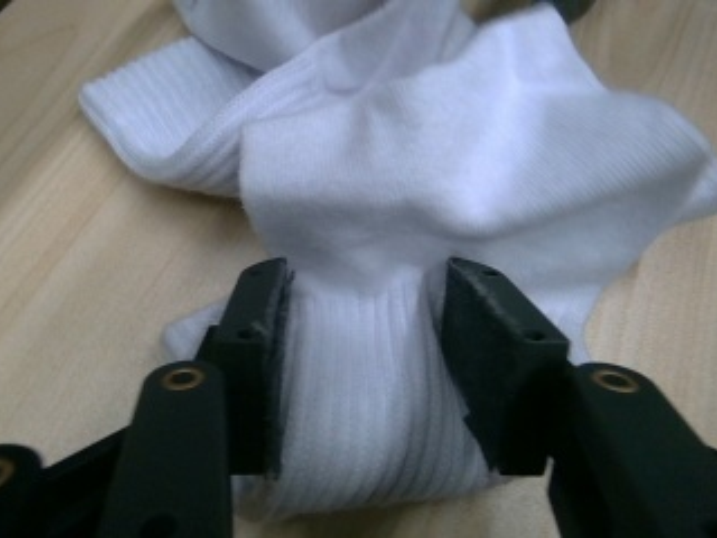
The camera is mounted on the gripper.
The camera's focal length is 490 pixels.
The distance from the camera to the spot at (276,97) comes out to 9.8cm.
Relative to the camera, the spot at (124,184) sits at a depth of 12.8cm.
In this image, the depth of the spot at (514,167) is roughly 8.8cm.
